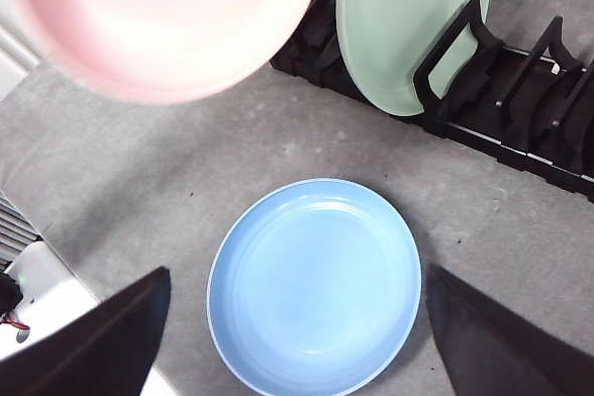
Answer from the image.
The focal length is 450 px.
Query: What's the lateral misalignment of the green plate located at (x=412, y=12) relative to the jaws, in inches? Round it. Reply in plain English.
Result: About 4 inches right.
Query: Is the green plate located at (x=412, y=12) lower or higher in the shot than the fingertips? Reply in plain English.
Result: In the shot, the green plate located at (x=412, y=12) appears higher than the fingertips.
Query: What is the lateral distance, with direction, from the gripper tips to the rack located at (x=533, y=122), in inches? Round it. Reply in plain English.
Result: That's 8 inches right.
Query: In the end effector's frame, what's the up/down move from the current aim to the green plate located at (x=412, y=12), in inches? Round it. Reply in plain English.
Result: 2 inches up in the tool frame.
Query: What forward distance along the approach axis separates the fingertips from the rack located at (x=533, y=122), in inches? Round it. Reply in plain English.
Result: Roughly 11 inches.
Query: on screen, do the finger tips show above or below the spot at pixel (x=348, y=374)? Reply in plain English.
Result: The finger tips appear above the spot at pixel (x=348, y=374) in the shot.
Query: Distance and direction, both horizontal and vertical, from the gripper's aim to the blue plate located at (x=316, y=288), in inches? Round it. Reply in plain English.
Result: Go 1 inch right and 7 inches down.
